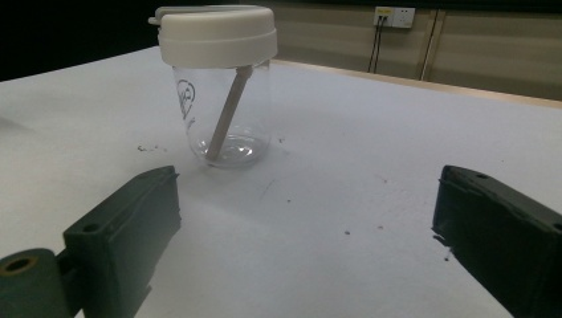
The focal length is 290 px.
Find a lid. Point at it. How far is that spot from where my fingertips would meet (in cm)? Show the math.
Where the fingertips would meet: at (303, 180), depth ≈ 11.2 cm
Lid: at (214, 36), depth ≈ 16.8 cm
Forward = object depth - fingertip depth = 16.8 - 11.2 = 5.6 cm
Right of the fingertips ≈ -4.7 cm
Down from the fingertips ≈ -8.0 cm
Straight-line distance = √(forward² + right² + down²) = √(5.6² + (-4.7)² + (-8.0)²) = 10.8 cm
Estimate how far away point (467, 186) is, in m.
0.080
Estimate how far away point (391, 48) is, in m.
1.395
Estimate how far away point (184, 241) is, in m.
0.172
